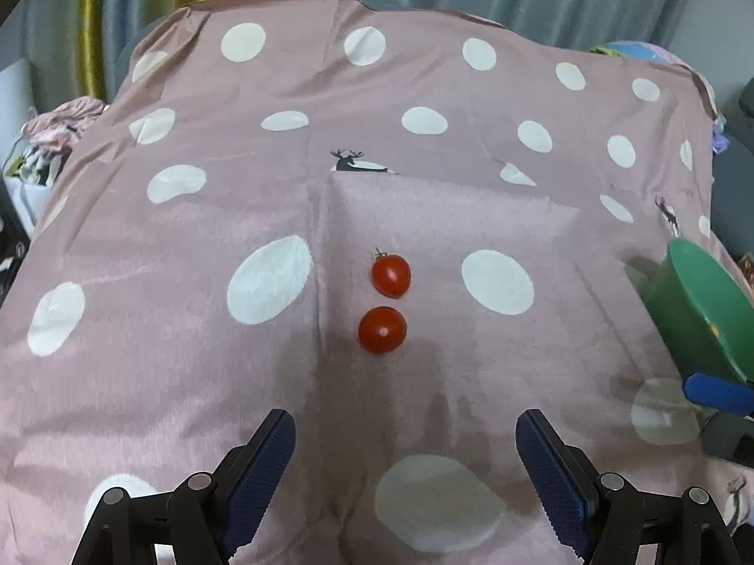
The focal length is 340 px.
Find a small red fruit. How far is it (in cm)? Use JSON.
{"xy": [383, 327], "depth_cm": 20.1}
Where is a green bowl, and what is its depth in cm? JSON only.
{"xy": [686, 290], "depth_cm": 21.0}
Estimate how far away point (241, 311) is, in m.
0.201
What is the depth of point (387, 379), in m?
0.204
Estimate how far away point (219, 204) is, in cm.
25.9
